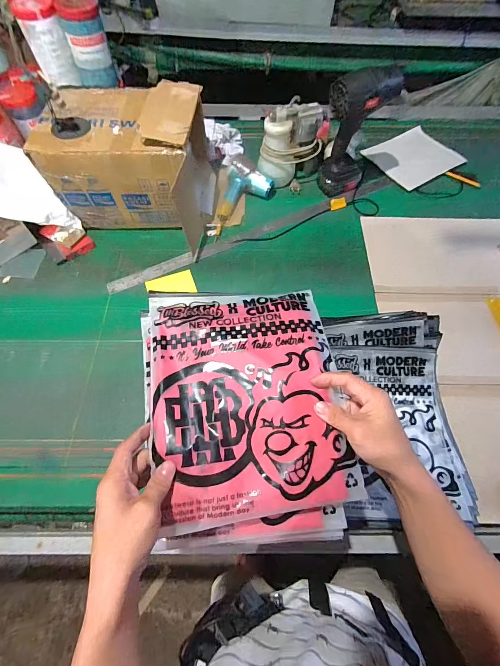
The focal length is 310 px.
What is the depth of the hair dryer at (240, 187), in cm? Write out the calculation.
Edge pixels: (215, 227), (274, 183)
Physical span ≈ 19.8 cm
Span in pixels = √((274 − 215)² + (227 − 183)²) = 74 px
Depth = focal length × physical span / span in pixels = 310 × 19.8 / 74 = 82.9 cm
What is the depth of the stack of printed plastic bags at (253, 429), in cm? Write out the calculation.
Edge pixels: (254, 295), (253, 521)
Physical span ≈ 29.5 cm
Span in pixels = √((254 − 253)² + (521 − 295)²) = 226 px
Depth = focal length × physical span / span in pixels = 310 × 29.5 / 226 = 40.5 cm
